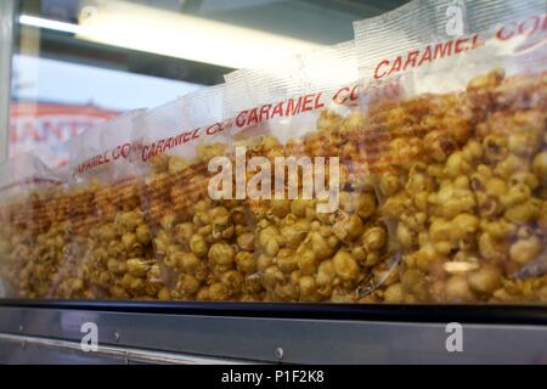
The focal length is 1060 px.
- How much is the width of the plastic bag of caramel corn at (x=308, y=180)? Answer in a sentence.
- In reality, the plastic bag of caramel corn at (x=308, y=180) is 5.5 inches wide.
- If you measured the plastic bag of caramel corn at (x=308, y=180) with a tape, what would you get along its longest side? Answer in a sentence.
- The true length of the plastic bag of caramel corn at (x=308, y=180), not its pixel size, is 10.6 inches.
